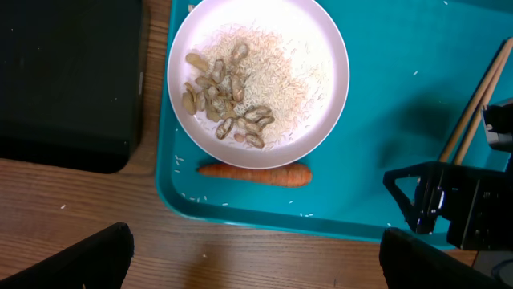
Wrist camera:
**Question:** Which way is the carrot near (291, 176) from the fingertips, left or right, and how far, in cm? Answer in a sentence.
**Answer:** To line the gripper up with the carrot near (291, 176), it needs to move 3.8 cm right.

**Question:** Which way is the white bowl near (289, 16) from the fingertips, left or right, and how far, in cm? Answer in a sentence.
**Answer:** To line the gripper up with the white bowl near (289, 16), it needs to move 3.4 cm right.

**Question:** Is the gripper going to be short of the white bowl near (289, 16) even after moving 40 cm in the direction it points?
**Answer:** no

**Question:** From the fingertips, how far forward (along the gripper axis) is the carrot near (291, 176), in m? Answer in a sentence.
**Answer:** The axial distance from the jaws to the carrot near (291, 176) is 0.174 m.

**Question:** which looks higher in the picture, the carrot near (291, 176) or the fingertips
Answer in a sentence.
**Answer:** The carrot near (291, 176) is higher in the picture.

